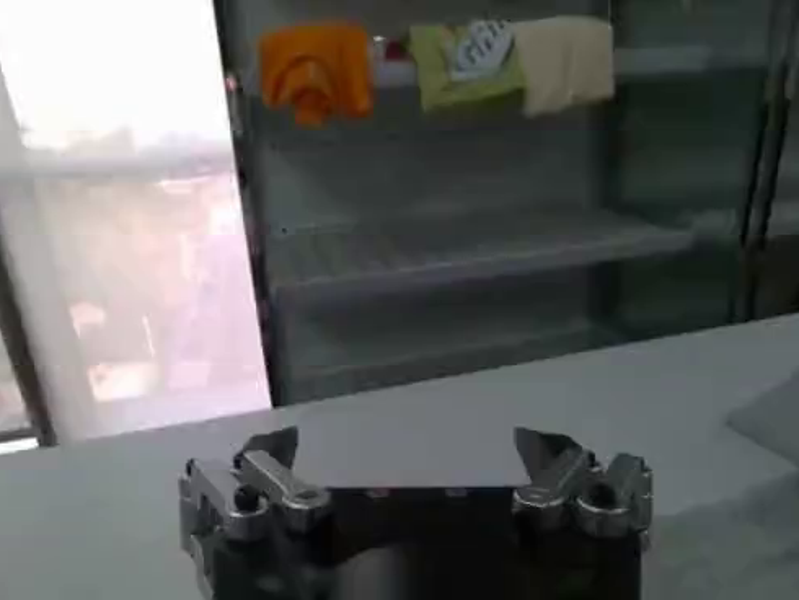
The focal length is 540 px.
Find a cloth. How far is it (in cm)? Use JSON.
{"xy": [313, 54], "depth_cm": 86.2}
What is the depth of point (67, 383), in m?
1.572
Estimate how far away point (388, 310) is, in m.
1.417
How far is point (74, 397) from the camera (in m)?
1.588
